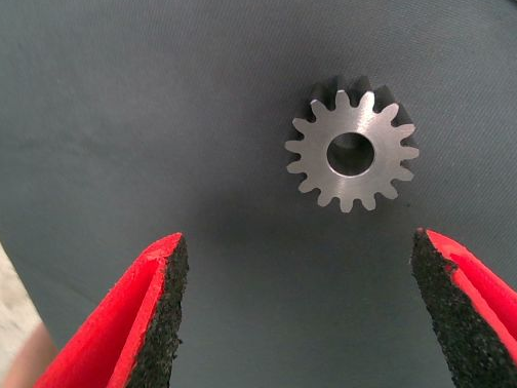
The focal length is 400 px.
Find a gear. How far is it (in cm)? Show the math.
Position in the image: (359, 121)
Edges: (298, 154), (403, 145)
Span in pixels = √((403 − 298)² + (154 − 145)²) = 105 px
True span ≈ 3.2 cm
Depth = focal length × true span / span in pixels = 400 × 3.2 / 105 = 12.2 cm
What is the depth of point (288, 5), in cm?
13.3
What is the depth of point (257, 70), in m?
0.143
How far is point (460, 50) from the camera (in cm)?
13.0
